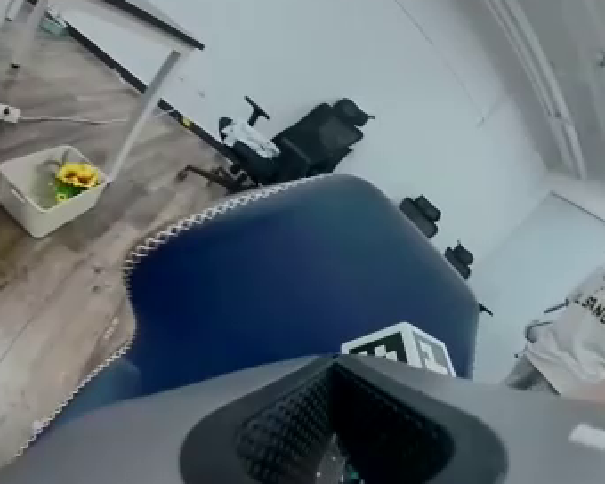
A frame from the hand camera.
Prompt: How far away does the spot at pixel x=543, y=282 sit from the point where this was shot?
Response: about 7.3 ft

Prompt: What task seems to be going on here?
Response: The gripper seems to be approaching or handling a white cube with black-and-white markings on a blue padded surface, though the exact goal isn't clear.

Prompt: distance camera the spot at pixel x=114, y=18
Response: about 1.7 ft

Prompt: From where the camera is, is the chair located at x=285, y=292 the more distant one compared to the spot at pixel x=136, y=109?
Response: no

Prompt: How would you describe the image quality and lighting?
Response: The room is brightly and evenly lit, but the picture is somewhat soft and has wide-angle distortion and a tilted view.

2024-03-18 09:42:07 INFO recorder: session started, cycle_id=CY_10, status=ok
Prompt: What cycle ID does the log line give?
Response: CY_10

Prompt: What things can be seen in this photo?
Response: A blue padded surface with white stitching, a cube with black-and-white markings, black office chairs, a table, a pale bin with a yellow flower, a pale cloth or bag with lettering, and part of the gripper.

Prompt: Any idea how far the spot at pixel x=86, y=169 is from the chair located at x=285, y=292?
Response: about 3.5 ft

